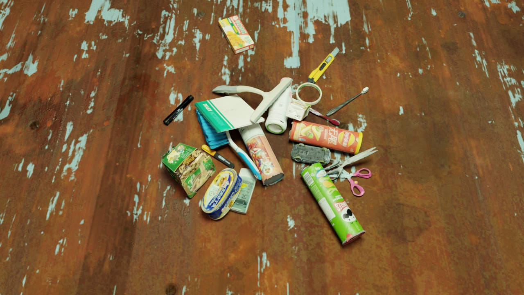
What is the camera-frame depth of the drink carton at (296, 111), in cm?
117.6
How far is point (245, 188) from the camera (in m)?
1.093
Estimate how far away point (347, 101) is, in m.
1.240
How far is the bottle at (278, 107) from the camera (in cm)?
121.5
